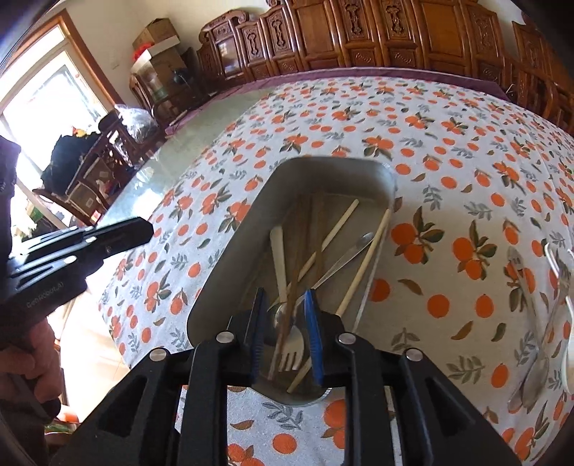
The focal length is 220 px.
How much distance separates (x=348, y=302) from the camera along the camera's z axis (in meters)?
0.177

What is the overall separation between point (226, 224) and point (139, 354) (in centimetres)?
21.7

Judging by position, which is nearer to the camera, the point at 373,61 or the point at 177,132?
the point at 177,132

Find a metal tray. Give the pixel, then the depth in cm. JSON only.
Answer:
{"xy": [230, 272], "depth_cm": 19.2}

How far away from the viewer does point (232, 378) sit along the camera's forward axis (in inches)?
2.46

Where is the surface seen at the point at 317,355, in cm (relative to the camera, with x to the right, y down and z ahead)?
(1.2, 4.1, 7.2)

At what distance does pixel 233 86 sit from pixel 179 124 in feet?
1.831

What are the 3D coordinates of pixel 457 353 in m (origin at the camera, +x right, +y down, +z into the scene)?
(0.137, 0.089, 0.119)

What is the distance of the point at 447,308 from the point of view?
0.468 feet

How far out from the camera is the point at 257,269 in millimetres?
225

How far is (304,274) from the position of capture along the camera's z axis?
0.206 m

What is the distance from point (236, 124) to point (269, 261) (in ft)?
1.420

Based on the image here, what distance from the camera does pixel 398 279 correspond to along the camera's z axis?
17.4cm

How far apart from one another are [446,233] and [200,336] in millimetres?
245

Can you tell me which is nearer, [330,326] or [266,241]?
[330,326]

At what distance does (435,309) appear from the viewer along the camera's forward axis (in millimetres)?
147

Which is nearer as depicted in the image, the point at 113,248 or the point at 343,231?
the point at 113,248

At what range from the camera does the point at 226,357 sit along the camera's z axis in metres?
0.068
